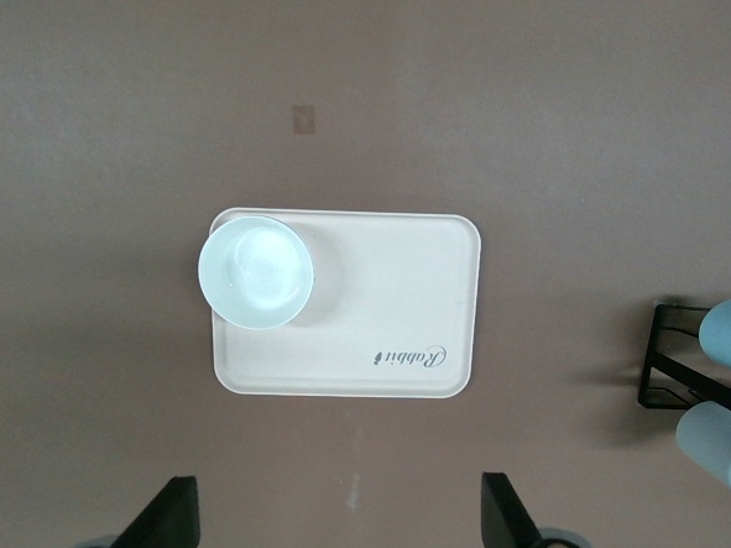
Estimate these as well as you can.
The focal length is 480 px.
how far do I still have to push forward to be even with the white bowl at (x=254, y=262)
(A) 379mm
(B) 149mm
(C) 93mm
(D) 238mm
A
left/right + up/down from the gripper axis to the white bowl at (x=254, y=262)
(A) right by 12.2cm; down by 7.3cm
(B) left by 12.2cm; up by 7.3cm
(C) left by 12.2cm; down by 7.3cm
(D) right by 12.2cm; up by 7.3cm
B
